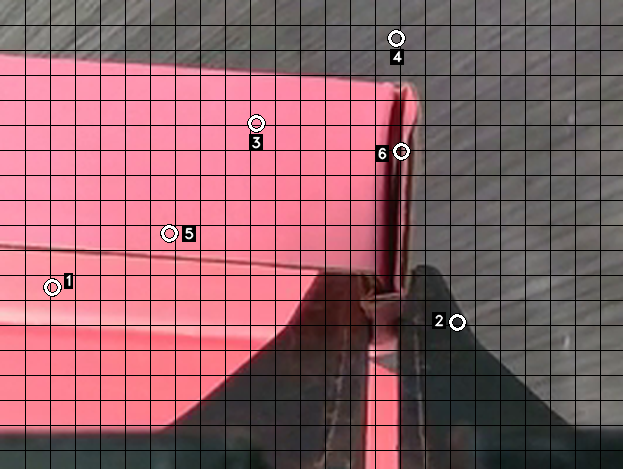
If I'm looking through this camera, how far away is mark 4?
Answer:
0.21 m
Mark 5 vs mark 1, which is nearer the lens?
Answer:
mark 5
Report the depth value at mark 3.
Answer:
0.11 m
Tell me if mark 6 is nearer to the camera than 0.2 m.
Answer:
yes
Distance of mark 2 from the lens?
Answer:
0.11 m
